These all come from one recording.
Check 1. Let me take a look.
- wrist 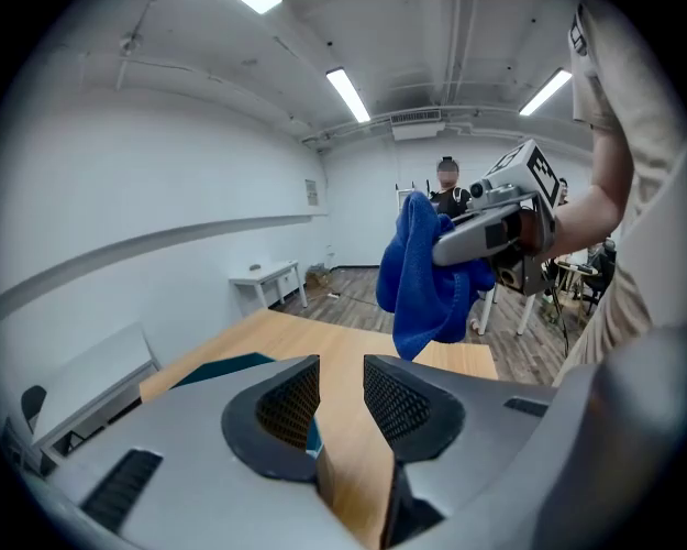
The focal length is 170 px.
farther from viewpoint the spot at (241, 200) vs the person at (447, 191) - the spot at (241, 200)
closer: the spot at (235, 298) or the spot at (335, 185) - the spot at (235, 298)
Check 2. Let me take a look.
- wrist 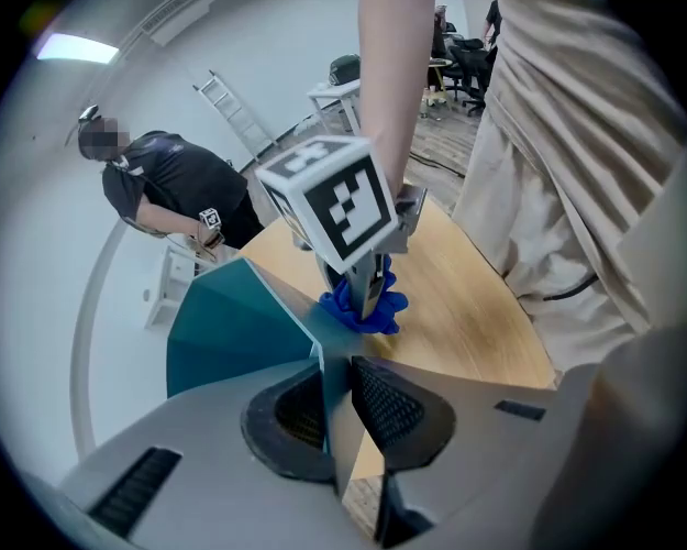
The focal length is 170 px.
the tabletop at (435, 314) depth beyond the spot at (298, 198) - 0.24 m
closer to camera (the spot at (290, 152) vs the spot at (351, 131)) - the spot at (290, 152)
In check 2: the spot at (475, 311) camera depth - 0.29 m
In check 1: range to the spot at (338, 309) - 2.51 m
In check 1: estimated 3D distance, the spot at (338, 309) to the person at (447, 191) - 2.05 m
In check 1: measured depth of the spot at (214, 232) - 1.77 m
